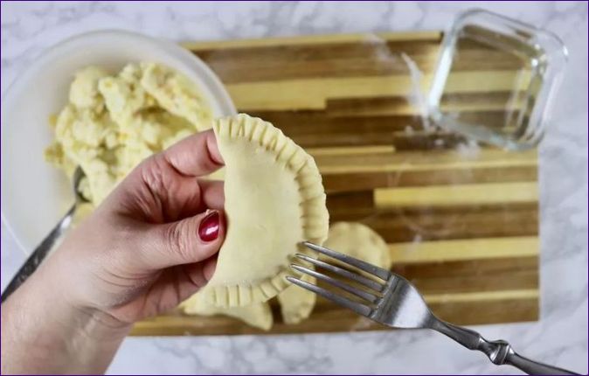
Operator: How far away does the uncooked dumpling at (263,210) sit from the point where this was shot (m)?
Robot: 0.488
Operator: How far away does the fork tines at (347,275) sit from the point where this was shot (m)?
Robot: 0.505
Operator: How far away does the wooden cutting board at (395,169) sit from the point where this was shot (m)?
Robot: 0.691
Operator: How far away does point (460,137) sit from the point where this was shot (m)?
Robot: 0.691
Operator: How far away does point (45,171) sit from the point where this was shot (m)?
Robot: 0.689
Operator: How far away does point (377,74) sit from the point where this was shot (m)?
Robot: 0.692
